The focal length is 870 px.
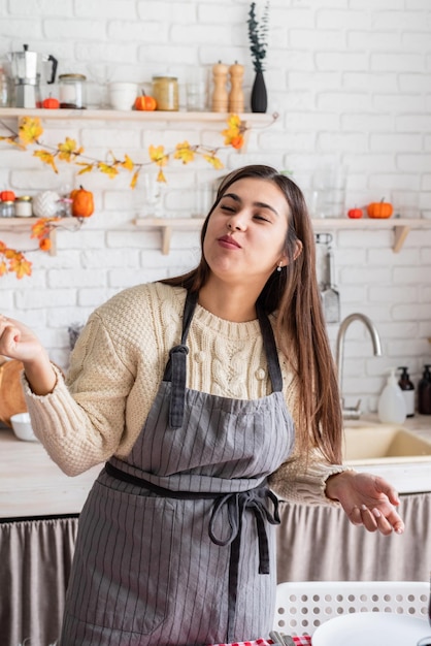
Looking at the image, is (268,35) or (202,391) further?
(268,35)

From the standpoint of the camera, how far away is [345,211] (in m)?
3.30

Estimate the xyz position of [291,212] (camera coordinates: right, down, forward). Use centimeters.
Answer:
(16, -23, 178)

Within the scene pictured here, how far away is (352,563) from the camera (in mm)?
2664

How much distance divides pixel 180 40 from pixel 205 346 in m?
1.72

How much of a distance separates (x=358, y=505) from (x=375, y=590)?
23 centimetres

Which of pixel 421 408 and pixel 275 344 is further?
pixel 421 408

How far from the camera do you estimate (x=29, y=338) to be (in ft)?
4.70

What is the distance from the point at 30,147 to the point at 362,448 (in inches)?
62.3

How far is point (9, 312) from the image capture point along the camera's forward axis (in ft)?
10.1

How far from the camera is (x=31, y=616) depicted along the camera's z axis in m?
2.44

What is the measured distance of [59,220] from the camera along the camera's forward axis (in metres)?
2.94

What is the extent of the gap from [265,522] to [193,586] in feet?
0.65

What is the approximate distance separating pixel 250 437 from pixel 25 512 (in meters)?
1.01

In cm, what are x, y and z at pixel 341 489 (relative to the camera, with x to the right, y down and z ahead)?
(24, 32, 166)

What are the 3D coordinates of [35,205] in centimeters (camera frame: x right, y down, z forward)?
(-61, -40, 296)

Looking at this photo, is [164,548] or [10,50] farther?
[10,50]

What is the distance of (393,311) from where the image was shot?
338 cm

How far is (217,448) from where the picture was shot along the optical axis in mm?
1646

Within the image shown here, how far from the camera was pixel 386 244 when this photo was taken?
3.36 m

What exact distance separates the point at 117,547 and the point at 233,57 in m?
2.03
